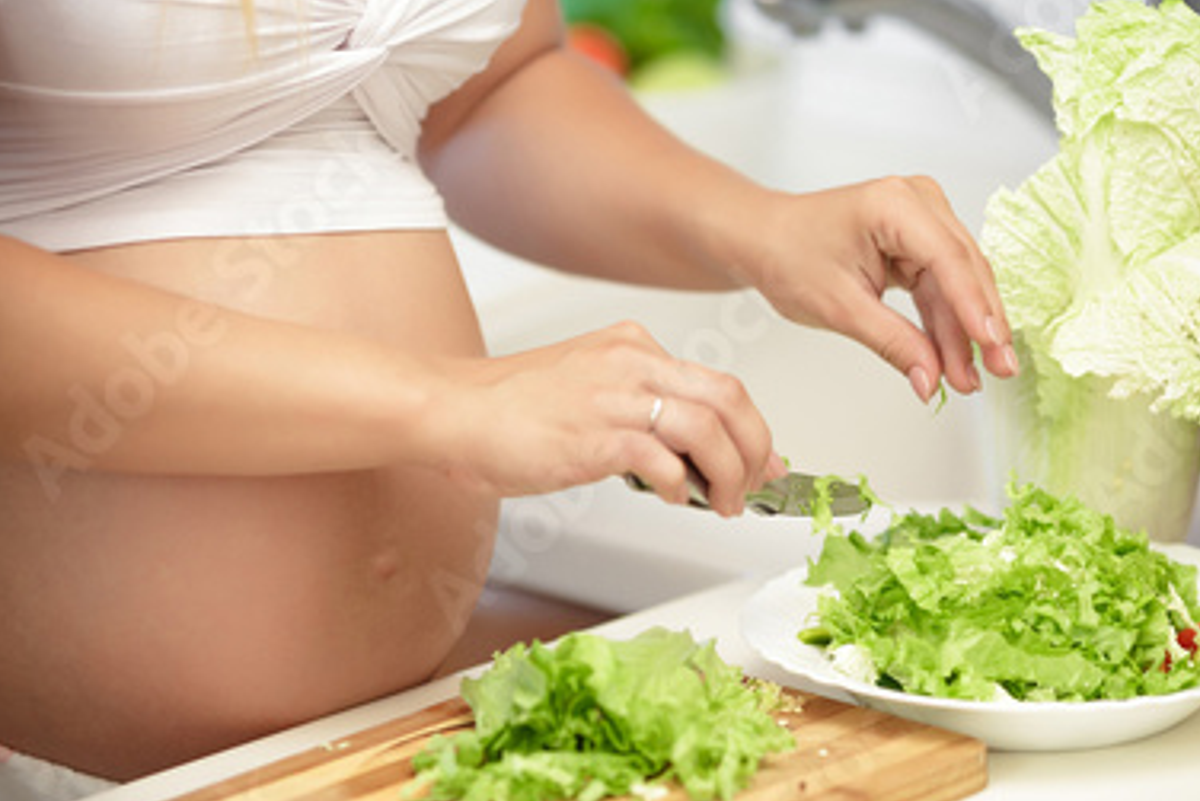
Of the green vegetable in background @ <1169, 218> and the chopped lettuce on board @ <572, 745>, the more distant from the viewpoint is the green vegetable in background.
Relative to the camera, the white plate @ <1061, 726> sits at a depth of 135 cm.
